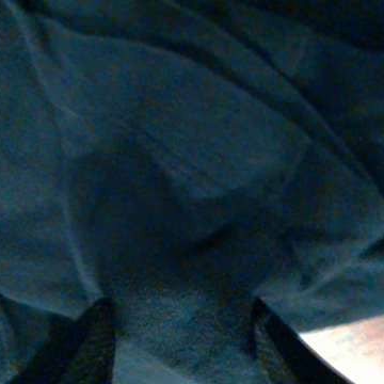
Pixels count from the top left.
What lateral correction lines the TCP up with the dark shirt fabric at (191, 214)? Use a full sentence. Compared with the fingertips, the dark shirt fabric at (191, 214) sits off to the side by 0.4 cm to the right.
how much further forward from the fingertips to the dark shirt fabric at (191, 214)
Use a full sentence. The forward distance from the fingertips along the approach axis to the dark shirt fabric at (191, 214) is 2.1 cm.
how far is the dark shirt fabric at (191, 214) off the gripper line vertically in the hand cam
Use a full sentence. To bring the jaws onto the dark shirt fabric at (191, 214) vertically in the wrist view, the gripper should travel 2.0 cm up.
